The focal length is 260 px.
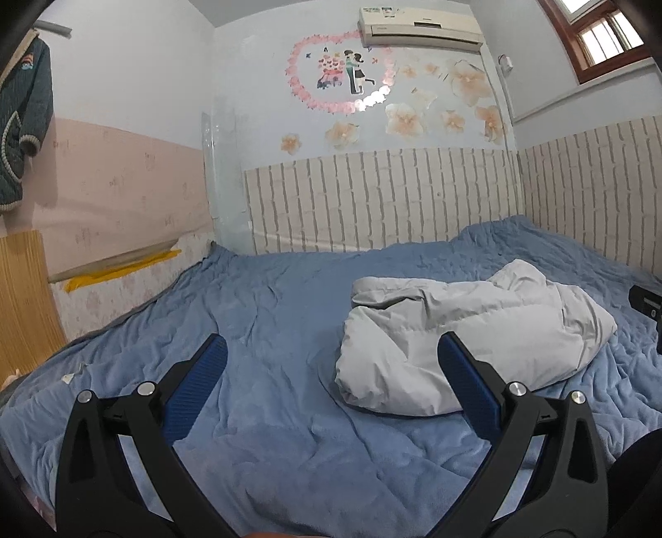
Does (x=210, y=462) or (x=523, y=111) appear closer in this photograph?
(x=210, y=462)

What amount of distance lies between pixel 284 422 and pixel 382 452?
13.7cm

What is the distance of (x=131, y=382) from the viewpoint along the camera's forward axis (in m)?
0.37

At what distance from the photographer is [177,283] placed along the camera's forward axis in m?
1.05

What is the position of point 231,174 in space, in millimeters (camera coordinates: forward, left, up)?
(1504, 660, 605)

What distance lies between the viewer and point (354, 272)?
108.0 centimetres

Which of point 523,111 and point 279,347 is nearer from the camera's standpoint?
point 279,347

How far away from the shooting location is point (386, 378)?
0.910 ft

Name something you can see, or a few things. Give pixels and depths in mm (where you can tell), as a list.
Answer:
- small white scrap (68,377)
- blue bed cover (265,331): 604 mm
- dark green jacket (25,123)
- pale grey padded jacket (464,331): 328 mm

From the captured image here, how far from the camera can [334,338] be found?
542 mm

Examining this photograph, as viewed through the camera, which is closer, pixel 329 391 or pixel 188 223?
pixel 329 391

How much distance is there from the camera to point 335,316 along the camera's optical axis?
669 mm

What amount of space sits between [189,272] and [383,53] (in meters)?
1.81

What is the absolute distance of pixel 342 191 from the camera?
1485 millimetres

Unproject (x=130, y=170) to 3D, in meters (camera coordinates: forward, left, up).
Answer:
(0.793, 0.878, 0.418)

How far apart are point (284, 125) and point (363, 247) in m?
0.93

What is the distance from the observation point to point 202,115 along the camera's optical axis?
4.385 feet

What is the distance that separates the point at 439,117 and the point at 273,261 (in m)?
1.36
